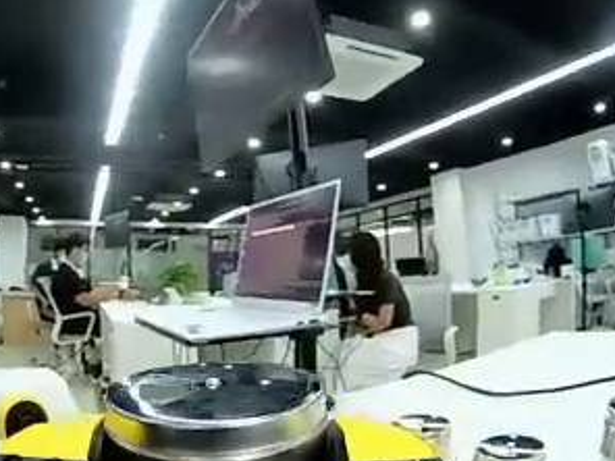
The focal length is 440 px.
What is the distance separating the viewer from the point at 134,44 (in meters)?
2.612

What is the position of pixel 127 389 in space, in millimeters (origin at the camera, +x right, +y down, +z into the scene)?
(-41, 38, 92)

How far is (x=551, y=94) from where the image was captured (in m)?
4.328

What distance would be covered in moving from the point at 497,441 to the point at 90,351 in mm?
3719

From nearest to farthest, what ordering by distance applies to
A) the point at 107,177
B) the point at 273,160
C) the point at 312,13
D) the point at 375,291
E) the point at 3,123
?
the point at 312,13 < the point at 273,160 < the point at 375,291 < the point at 3,123 < the point at 107,177

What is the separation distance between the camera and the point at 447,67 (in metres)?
3.876

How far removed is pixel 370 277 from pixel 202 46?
163.9 cm

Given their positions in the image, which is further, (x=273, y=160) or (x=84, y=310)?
(x=84, y=310)

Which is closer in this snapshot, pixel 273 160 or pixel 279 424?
pixel 279 424

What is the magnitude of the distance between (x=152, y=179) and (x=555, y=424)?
564.9 cm

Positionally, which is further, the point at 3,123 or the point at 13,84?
the point at 3,123

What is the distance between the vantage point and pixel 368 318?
91.14 inches

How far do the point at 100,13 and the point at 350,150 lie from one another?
2147 millimetres

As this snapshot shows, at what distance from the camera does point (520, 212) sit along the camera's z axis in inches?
208.28

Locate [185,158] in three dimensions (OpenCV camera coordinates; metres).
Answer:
(-1.601, -0.961, 5.628)

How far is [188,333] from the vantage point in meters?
0.616

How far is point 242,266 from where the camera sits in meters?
0.999

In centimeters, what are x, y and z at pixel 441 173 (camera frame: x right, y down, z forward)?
(182.8, -74.9, 571.3)

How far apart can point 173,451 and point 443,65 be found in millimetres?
4305

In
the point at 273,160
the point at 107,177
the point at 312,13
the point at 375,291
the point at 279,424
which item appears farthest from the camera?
the point at 107,177

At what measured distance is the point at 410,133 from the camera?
4.834 meters

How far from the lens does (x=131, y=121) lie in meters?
4.570

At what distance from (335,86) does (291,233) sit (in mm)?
2918
